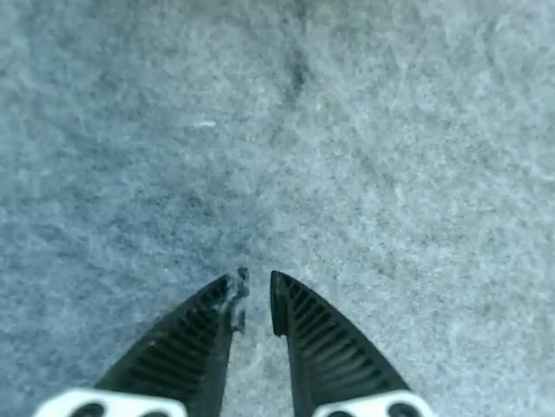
**Looking at this photo, is the surface at (x=518, y=135) or the surface at (x=207, y=210) farther from where the picture was taken? Return JSON.**
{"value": "surface at (x=518, y=135)"}

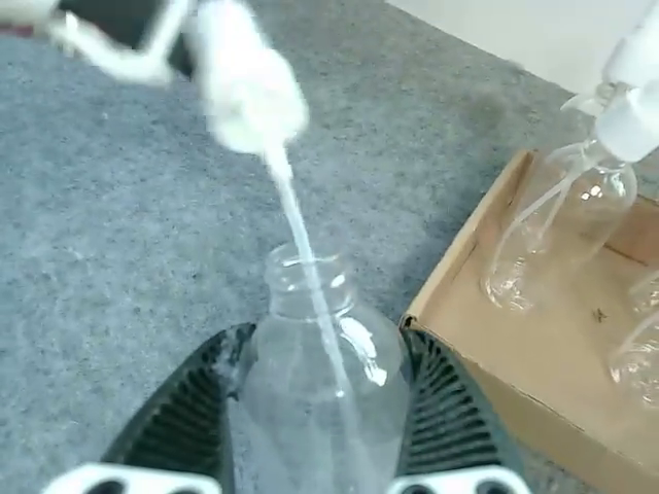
**Looking at this photo, is the surface at (x=406, y=297) or the surface at (x=317, y=397) farther from where the picture was taken? Return JSON.**
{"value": "surface at (x=406, y=297)"}

